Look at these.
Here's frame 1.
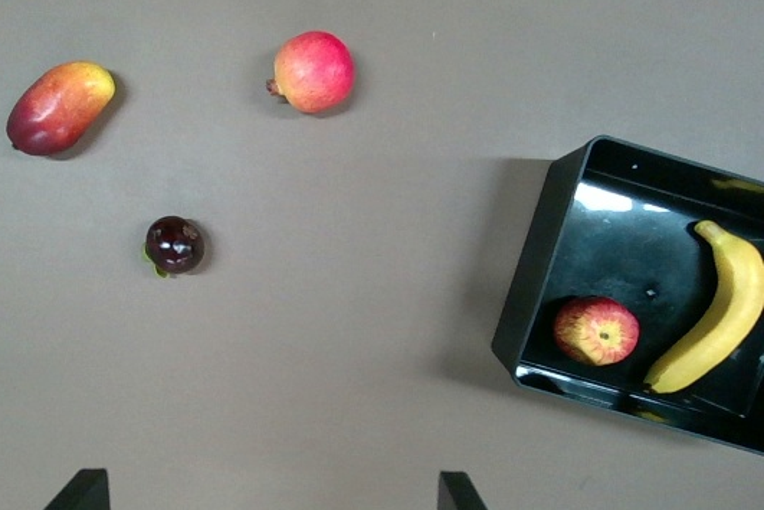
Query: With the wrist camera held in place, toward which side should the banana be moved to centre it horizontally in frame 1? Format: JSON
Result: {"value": "left"}
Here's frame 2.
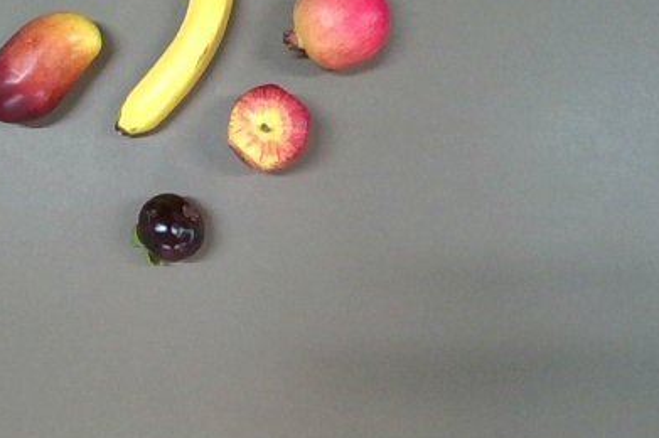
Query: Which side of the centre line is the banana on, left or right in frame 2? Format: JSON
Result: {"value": "left"}
